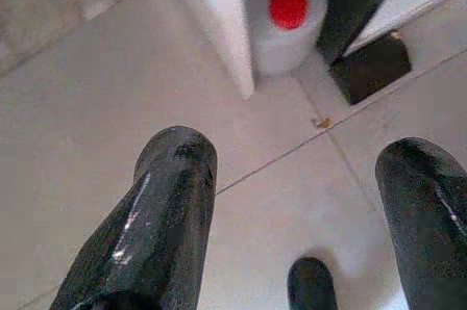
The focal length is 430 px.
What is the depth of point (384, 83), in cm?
65.2
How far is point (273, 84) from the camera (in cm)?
67.3
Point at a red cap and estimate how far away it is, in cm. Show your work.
Pixel: (289, 5)
Edge pixels: (269, 7), (306, 7)
Size in the image = 306 - 269 = 37 px
Physical size: about 3.9 cm
Distance from the camera = focal length * physical size / size in the image = 430 * 3.9 / 37 = 45.3 cm
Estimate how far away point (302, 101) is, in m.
0.671
